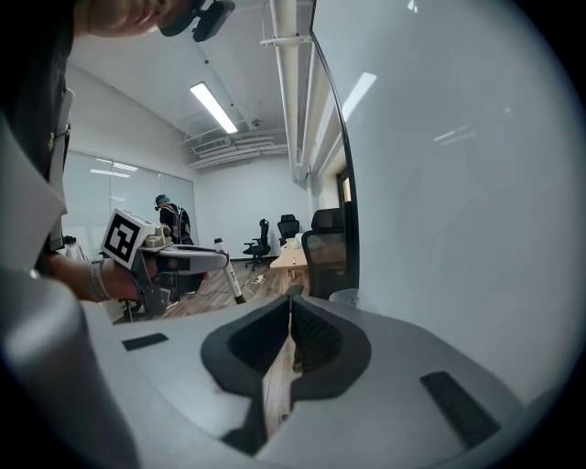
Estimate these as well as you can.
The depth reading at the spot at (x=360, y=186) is 0.2 m.
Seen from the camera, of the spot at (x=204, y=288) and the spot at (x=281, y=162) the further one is the spot at (x=281, y=162).
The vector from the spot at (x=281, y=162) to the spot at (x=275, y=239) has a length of 1.9 m.
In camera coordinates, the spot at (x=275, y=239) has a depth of 3.3 m.
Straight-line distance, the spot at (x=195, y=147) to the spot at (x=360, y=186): 4.0 m.
